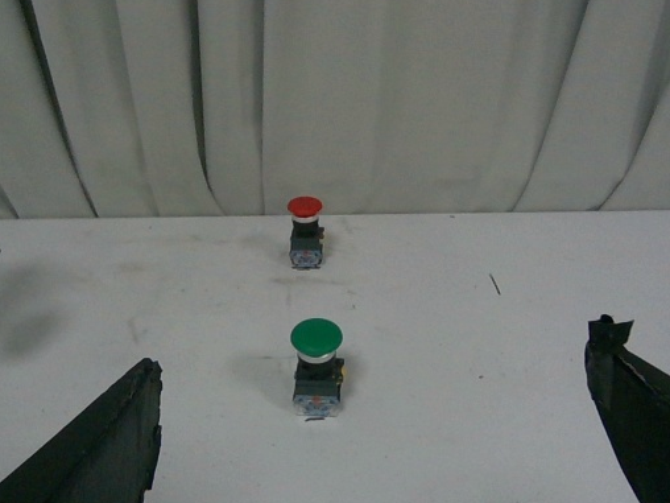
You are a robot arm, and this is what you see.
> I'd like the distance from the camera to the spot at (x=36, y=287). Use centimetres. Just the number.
56.7
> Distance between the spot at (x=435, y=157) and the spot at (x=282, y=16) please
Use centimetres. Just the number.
24.8
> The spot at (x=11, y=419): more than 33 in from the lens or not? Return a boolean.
false
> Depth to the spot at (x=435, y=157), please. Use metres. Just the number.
0.652
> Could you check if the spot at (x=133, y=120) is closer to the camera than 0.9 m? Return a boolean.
true
